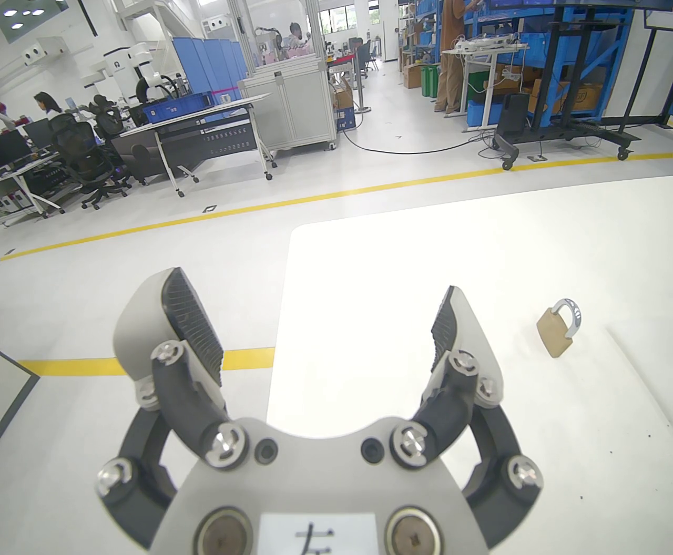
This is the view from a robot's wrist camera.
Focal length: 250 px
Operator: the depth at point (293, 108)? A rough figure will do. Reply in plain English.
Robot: Depth: 279 centimetres.
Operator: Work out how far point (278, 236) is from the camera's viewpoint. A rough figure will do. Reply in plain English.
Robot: Estimated at 184 centimetres.
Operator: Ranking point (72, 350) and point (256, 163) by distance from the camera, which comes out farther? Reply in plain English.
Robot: Farther: point (256, 163)
